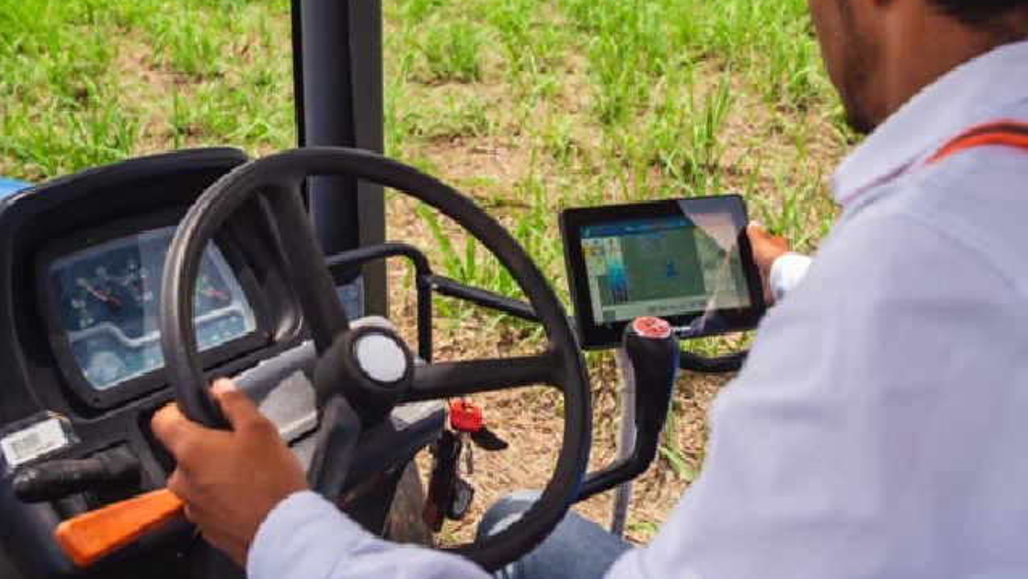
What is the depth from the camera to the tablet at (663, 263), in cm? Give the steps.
Edges: (567, 281), (754, 258)
Physical size across the view ≈ 28.5 cm
Size in the image = √((754 − 567)² + (281 − 258)²) = 188 px
Focal length ≈ 1060 px
Distance from the camera = focal length × physical size ÷ size in the image = 1060 × 28.5 ÷ 188 = 160.7 cm
